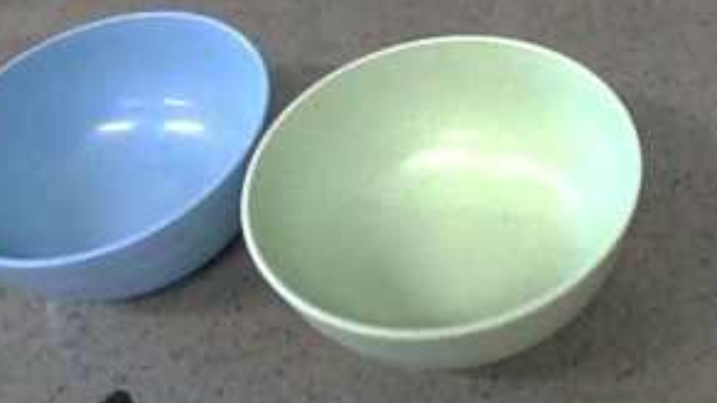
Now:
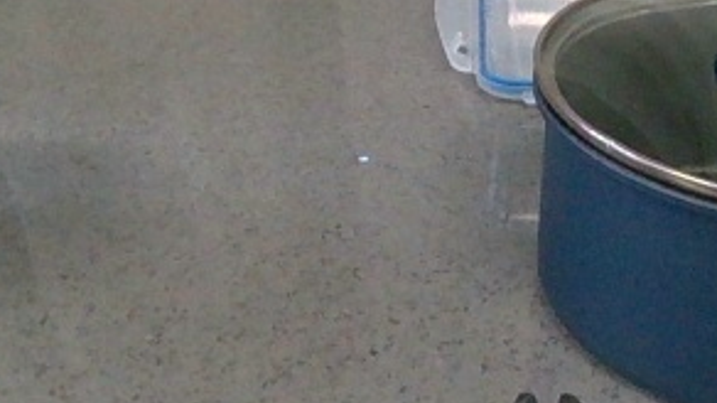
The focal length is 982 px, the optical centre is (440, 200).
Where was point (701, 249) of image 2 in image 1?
out of view
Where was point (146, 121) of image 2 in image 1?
[477, 19]
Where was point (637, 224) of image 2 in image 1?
out of view
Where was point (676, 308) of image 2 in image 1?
out of view
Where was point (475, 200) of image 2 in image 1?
out of view
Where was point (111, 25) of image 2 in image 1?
out of view
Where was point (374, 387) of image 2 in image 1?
out of view
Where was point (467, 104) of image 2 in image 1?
out of view
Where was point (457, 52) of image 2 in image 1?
out of view
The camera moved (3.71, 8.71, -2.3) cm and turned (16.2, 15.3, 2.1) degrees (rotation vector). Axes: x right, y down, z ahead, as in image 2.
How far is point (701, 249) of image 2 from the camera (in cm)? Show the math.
Same point in image 1: out of view, so can't triangulate
Estimated depth ≈ 27.8 cm
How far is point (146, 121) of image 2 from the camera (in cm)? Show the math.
Same point in image 1: (477, 19)
Lens distortion: small
With the camera's turn undone = (477, 19) rotated by (-16.2, -15.3, -2.1) degrees = (208, 303)
Disparity in y = 303 - 121 = 182 px
Pixels from centre = 303 - 200 = 103 px
Depth = (focal length × move down - pixels from centre × move ahead) / disparity = (982 × 8.71 - 103 × (-2.3)) / 182 = (8553.22 - (-236.9)) / 182 = 8790.12 / 182 = 48.3 cm
